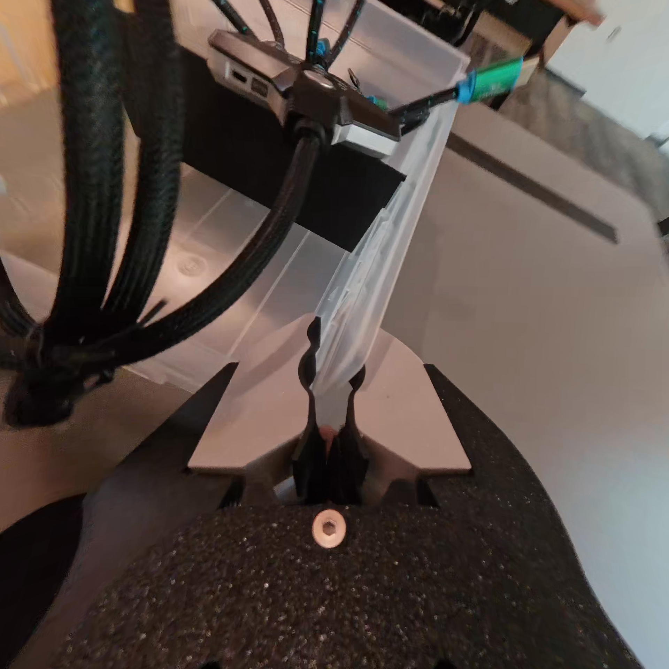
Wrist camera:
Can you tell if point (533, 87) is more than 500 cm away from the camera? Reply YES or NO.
NO
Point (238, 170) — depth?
19.6 cm
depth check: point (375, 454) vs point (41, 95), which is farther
point (41, 95)
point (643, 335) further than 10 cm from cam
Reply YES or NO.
YES
